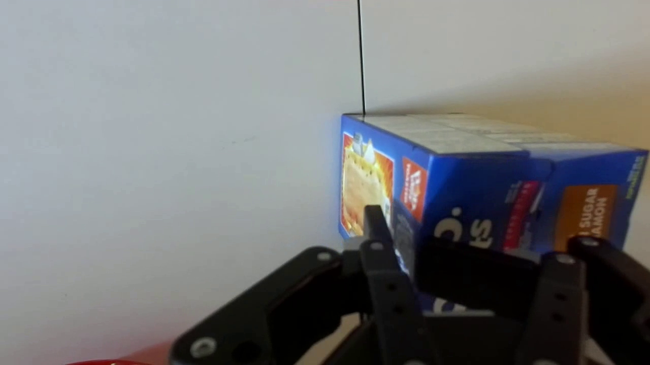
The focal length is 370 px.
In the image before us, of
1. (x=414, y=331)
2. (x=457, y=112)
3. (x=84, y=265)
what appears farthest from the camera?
(x=457, y=112)

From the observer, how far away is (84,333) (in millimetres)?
252

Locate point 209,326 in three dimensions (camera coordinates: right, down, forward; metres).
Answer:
(-0.028, 0.034, 0.090)

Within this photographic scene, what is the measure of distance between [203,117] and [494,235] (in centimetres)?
17.7

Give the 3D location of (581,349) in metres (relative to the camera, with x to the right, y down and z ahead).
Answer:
(0.052, 0.034, 0.076)

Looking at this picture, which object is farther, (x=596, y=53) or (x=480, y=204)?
(x=596, y=53)

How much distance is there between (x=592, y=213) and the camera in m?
0.16

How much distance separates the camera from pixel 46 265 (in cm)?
23.3

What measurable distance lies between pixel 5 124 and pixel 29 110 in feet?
0.05

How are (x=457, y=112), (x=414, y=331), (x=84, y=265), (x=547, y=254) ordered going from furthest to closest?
(x=457, y=112), (x=84, y=265), (x=547, y=254), (x=414, y=331)

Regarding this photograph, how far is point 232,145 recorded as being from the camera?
24.2cm

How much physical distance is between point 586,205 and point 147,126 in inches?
9.12

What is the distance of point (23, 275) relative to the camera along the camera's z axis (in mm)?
231

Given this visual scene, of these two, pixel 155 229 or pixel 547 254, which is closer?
pixel 547 254

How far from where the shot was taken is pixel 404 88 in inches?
10.30

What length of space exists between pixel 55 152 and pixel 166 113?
2.59 inches

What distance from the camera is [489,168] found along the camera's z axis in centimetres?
13.5

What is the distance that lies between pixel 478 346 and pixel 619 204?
0.12 m

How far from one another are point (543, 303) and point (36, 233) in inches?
10.48

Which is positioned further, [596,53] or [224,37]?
[596,53]

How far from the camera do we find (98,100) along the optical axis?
0.21 metres

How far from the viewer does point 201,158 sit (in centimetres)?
23.9

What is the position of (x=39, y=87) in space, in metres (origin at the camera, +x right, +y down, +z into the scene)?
(-0.158, -0.054, 0.206)
